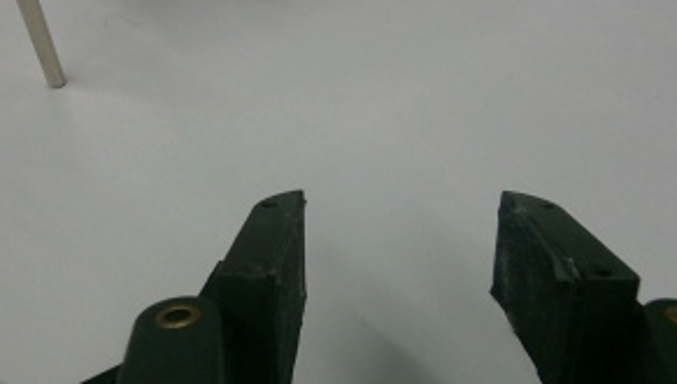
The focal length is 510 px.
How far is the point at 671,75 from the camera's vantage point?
0.195 meters

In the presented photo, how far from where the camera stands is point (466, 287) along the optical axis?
14.1 cm

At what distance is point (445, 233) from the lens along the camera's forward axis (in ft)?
0.496

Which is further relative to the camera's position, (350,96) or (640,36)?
(640,36)

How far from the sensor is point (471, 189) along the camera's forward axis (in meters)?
0.161

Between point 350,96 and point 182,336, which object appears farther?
point 350,96

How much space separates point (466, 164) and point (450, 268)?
0.131ft

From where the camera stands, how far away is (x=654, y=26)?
8.38 inches

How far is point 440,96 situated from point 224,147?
8.0 centimetres

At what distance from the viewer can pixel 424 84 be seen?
188 mm

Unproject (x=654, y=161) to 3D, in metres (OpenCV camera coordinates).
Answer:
(0.109, -0.010, 0.170)

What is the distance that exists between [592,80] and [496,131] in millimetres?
51

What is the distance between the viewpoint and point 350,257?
14.6 centimetres

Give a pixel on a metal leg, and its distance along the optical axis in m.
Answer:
[29, 1], 0.157 m

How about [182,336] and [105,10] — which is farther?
[105,10]

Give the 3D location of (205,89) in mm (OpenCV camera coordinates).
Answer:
(-47, -37, 183)

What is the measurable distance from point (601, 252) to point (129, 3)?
0.672 feet

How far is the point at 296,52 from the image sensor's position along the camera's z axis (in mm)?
197
